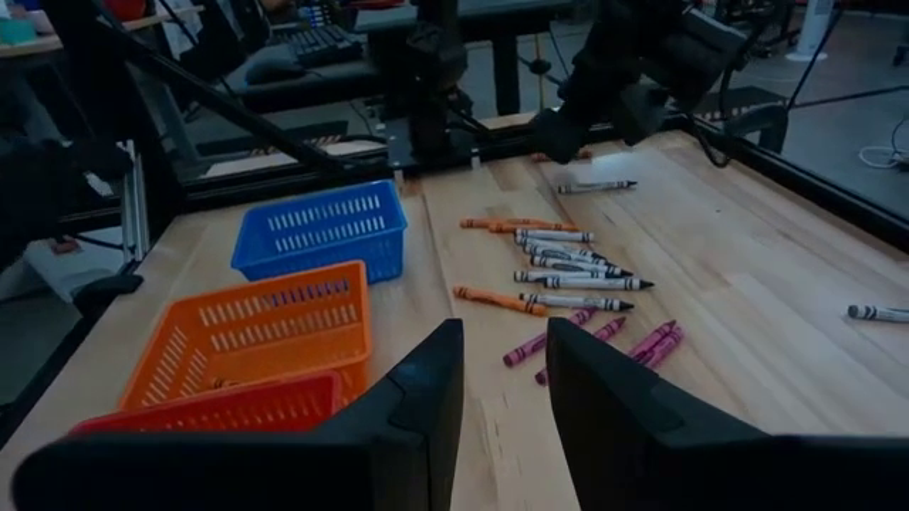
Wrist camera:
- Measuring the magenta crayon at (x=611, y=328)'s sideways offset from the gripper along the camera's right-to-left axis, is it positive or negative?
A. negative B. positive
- A
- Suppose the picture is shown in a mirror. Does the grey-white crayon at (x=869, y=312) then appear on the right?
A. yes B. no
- B
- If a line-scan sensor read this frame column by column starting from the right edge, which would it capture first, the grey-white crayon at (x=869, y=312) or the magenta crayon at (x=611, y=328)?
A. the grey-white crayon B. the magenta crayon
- A
